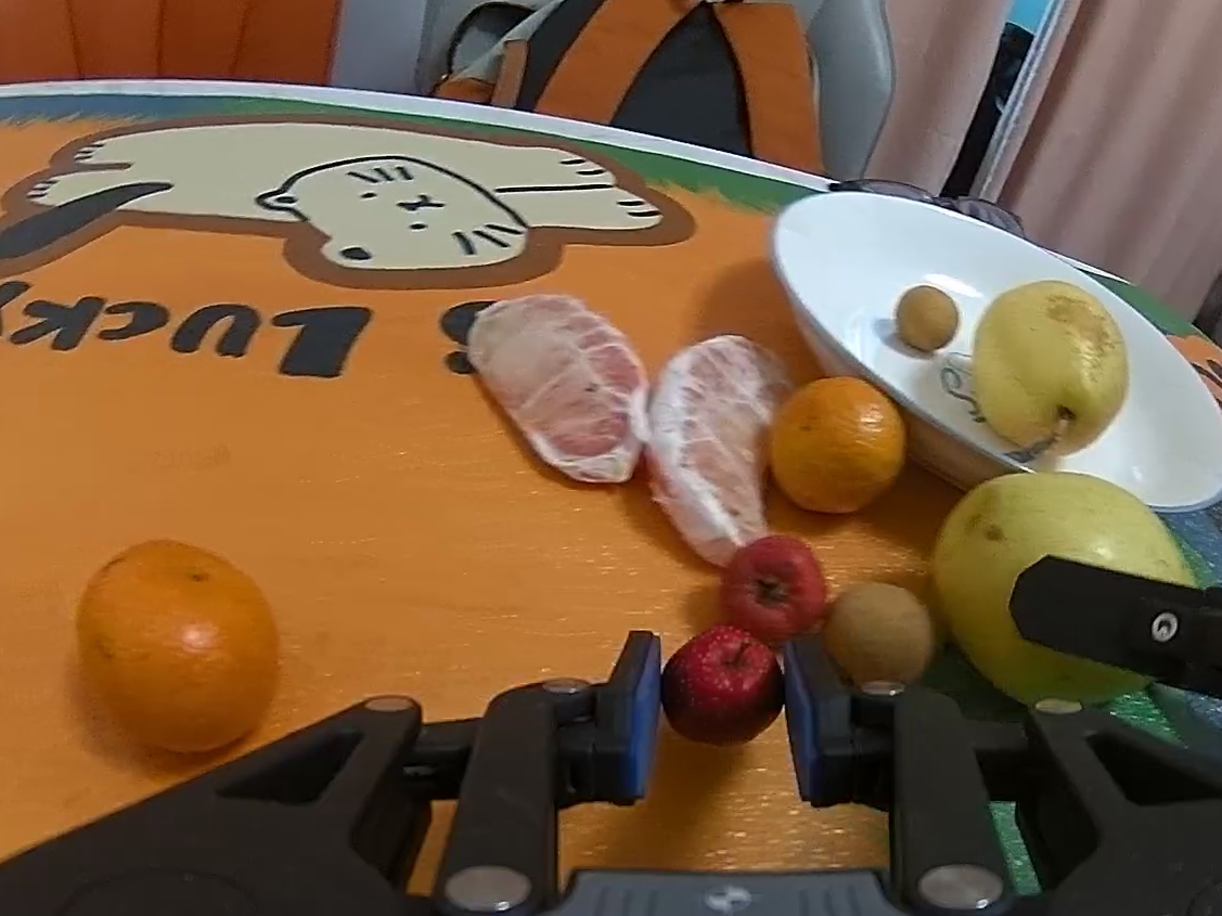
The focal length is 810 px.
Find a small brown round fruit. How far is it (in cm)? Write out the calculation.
Pixel: (880, 635)
Endpoints: (824, 633), (933, 631)
Apparent size = √((933 - 824)² + (633 - 631)²) = 109 px
True size ≈ 2.6 cm
Distance from the camera = focal length × true size / apparent size = 810 × 2.6 / 109 = 19.3 cm
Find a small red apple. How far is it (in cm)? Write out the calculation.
Pixel: (723, 679)
Endpoints: (722, 624), (722, 744)
Apparent size = 744 - 624 = 120 px
True size ≈ 2.1 cm
Distance from the camera = focal length × true size / apparent size = 810 × 2.1 / 120 = 14.2 cm
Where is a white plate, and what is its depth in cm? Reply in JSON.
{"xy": [850, 254], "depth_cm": 33.4}
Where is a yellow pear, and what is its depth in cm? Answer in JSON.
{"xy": [1049, 351], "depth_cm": 25.0}
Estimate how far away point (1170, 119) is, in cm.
148.9
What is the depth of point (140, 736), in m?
0.12
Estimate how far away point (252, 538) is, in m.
0.17
